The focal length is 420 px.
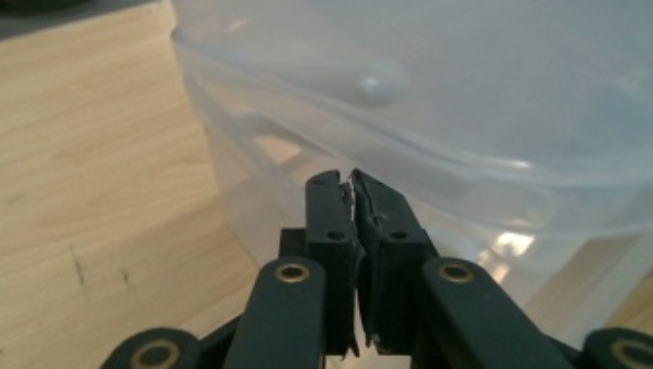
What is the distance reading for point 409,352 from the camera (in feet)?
0.27

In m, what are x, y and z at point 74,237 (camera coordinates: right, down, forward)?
(-0.149, 0.032, 0.240)

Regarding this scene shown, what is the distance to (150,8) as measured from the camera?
426 millimetres

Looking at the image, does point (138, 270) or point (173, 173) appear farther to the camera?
point (173, 173)

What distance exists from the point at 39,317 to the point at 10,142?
14.8 cm

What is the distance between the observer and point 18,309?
0.688 feet

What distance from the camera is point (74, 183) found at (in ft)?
0.88

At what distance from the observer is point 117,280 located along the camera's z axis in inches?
8.86

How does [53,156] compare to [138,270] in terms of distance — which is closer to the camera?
[138,270]

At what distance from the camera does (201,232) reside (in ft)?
0.82

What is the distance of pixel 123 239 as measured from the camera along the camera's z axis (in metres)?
0.24

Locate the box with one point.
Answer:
[477, 76]

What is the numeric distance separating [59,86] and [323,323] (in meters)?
0.36

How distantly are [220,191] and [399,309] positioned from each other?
20.5cm

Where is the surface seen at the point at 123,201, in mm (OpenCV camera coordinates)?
(-129, 10, 261)

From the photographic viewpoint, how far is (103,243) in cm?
23.9

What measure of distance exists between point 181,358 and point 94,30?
1.413 feet

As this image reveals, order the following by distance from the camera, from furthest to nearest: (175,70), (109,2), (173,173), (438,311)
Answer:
1. (109,2)
2. (175,70)
3. (173,173)
4. (438,311)
